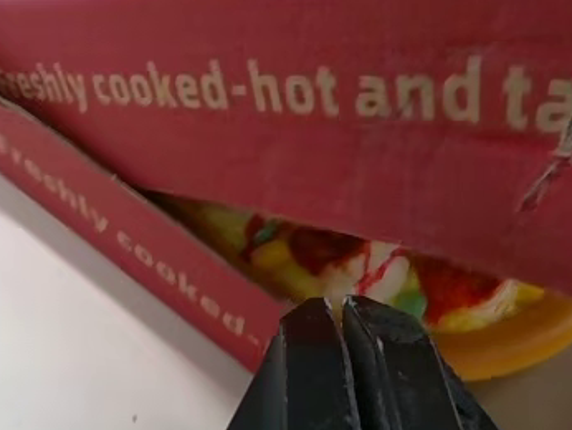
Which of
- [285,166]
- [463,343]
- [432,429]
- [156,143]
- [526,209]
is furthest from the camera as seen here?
[463,343]

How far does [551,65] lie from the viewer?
75 millimetres

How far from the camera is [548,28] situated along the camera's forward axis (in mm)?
74

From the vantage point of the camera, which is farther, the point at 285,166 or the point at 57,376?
the point at 57,376

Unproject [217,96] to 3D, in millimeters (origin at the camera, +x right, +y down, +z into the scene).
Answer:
(-12, -21, 116)

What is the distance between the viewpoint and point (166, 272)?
0.166m

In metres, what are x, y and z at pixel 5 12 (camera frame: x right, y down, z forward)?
(-0.064, -0.046, 0.152)

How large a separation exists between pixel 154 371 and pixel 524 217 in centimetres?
11.3

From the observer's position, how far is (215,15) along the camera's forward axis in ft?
0.349

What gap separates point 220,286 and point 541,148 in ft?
0.287

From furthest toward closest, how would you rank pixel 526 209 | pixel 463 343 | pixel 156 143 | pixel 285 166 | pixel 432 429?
pixel 463 343, pixel 156 143, pixel 285 166, pixel 526 209, pixel 432 429

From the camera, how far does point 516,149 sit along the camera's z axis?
0.083m

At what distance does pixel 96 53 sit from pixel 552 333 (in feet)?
0.453

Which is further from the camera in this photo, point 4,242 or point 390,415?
point 4,242

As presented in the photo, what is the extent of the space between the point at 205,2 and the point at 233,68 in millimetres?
11

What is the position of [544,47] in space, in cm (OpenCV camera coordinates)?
(2.9, -1.9, 7.5)

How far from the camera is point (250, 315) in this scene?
0.149m

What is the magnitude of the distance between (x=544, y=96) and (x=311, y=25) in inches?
1.35

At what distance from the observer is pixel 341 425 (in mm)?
64

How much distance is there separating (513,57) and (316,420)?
1.87 inches

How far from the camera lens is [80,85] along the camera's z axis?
0.478 ft

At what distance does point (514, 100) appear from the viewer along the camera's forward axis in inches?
3.16

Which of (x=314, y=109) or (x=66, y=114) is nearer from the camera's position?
(x=314, y=109)
